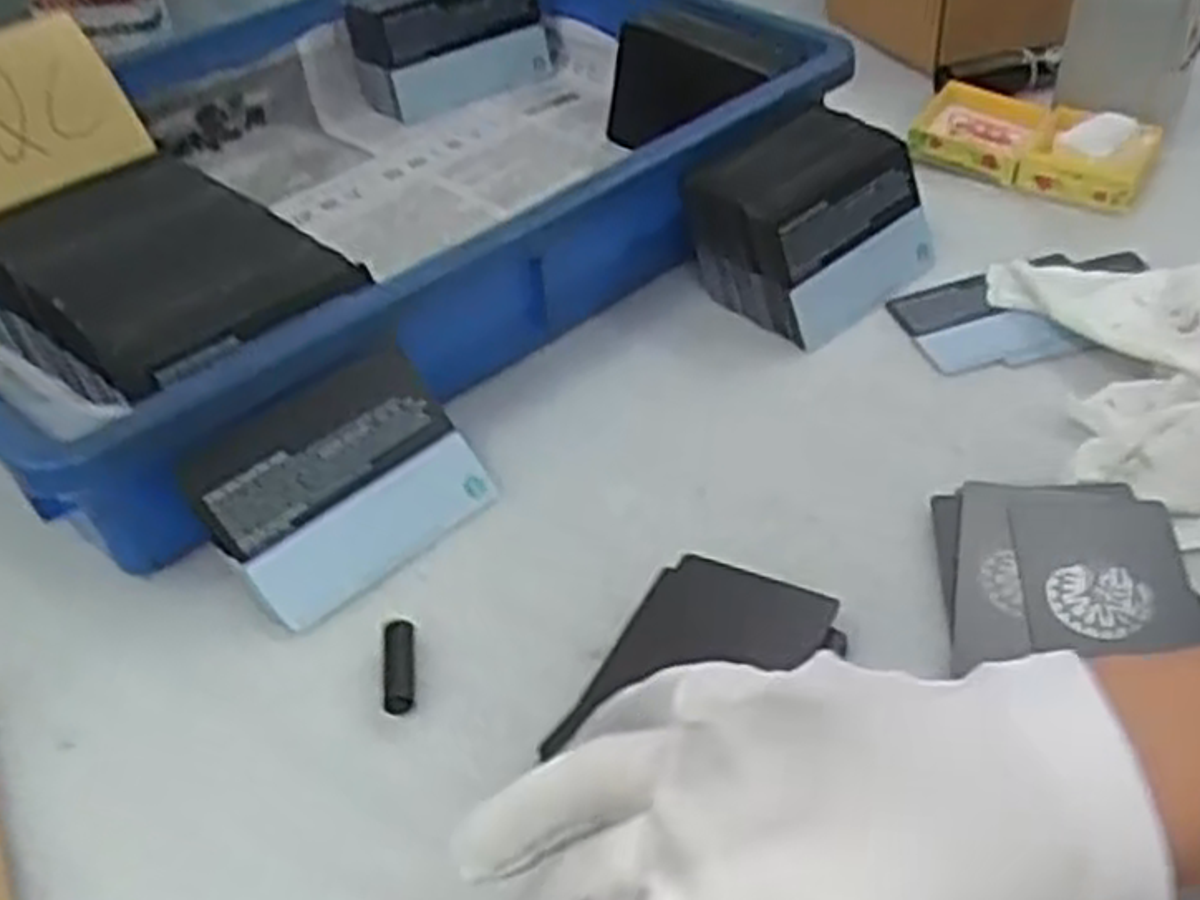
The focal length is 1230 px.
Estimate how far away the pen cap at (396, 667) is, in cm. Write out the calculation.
Endpoints: (399, 618), (399, 716)
True size ~ 2.9 cm
Apparent size = 716 - 618 = 98 px
Distance from the camera = focal length * true size / apparent size = 1230 * 2.9 / 98 = 36.4 cm
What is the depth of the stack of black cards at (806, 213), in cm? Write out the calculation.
Endpoints: (700, 281), (913, 166)
True size ~ 9.9 cm
Apparent size = sqrt((913 - 700)**2 + (281 - 166)**2) = 242 px
Distance from the camera = focal length * true size / apparent size = 1230 * 9.9 / 242 = 50.3 cm
